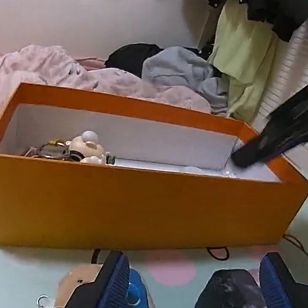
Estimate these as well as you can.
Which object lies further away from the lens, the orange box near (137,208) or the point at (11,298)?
Probably the orange box near (137,208).
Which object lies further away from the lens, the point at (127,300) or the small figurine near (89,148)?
Probably the small figurine near (89,148).
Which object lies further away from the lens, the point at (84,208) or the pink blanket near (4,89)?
Probably the pink blanket near (4,89).
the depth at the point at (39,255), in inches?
Looks like 6.7 in.
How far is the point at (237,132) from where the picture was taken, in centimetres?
Approximately 32.1 cm.
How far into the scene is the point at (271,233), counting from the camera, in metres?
About 0.233 m from the camera.
